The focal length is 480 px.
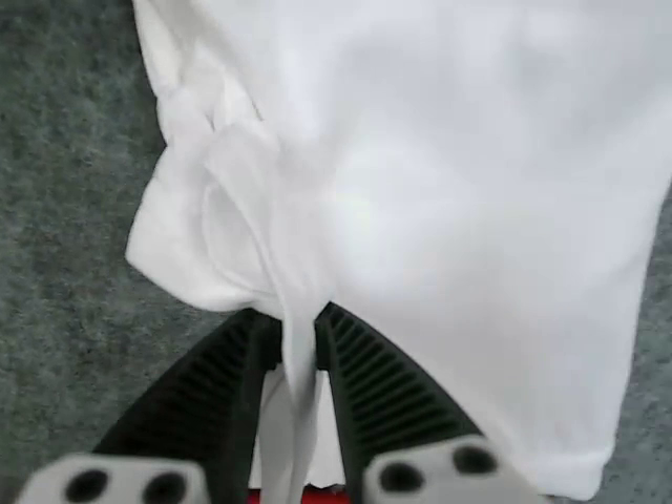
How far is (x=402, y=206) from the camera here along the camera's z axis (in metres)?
0.146

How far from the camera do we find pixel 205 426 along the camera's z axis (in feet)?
0.280

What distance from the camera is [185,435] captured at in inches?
3.28

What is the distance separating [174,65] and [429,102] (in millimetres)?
69

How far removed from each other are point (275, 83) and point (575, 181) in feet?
0.310

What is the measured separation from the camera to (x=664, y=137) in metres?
0.140

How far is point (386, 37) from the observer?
0.409 feet

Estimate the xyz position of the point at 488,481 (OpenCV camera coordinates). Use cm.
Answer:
(2.4, 3.6, 7.2)

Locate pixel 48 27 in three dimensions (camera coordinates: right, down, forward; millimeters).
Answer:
(-73, -57, 124)

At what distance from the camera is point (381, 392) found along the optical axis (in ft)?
0.309

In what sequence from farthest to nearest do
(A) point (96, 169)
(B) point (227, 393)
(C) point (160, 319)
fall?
(C) point (160, 319) > (A) point (96, 169) > (B) point (227, 393)

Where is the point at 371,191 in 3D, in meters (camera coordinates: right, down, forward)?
(0.012, -0.016, 0.143)

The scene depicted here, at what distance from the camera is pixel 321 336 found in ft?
0.378

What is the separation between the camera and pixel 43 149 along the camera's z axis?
0.456 ft

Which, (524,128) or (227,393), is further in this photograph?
(524,128)

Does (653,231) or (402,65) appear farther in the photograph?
(653,231)

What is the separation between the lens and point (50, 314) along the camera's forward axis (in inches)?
6.49

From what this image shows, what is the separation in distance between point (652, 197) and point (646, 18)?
52 mm

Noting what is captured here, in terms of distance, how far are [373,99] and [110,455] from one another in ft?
0.340

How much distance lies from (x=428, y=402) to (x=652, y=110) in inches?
4.38

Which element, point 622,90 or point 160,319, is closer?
point 622,90

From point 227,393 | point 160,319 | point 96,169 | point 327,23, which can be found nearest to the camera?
point 227,393
